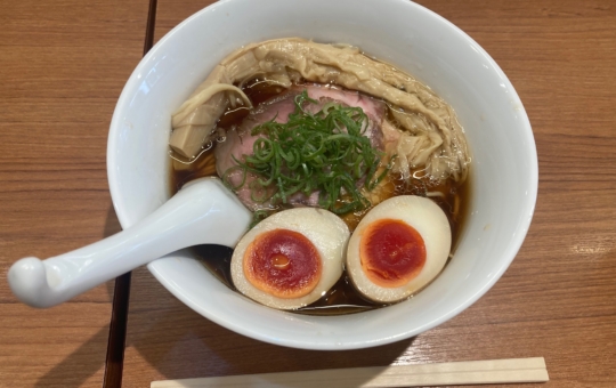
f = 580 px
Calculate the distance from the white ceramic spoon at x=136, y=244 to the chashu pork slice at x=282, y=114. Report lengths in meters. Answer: 0.115 meters
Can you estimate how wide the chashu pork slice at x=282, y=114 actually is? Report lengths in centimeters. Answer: 6.2 centimeters
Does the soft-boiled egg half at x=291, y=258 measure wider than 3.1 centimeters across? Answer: Yes
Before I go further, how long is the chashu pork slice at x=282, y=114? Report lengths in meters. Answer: 0.091 meters
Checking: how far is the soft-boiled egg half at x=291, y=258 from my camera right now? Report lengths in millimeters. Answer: 261 millimeters
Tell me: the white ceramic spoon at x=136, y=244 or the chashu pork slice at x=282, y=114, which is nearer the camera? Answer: The white ceramic spoon
